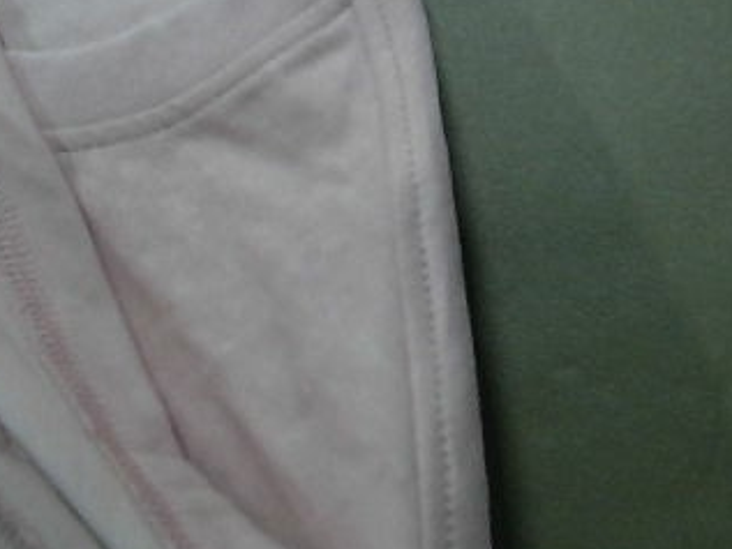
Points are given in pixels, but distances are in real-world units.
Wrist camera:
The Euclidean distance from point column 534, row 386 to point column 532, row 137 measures 4.4 centimetres.
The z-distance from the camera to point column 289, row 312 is 19.6 centimetres.
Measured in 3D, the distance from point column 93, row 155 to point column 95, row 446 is 5.7 centimetres.
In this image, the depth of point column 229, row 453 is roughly 19.7 centimetres.
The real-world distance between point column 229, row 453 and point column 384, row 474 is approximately 3.0 centimetres.
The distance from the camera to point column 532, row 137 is 19.2 centimetres.
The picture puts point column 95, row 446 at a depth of 19.8 centimetres.
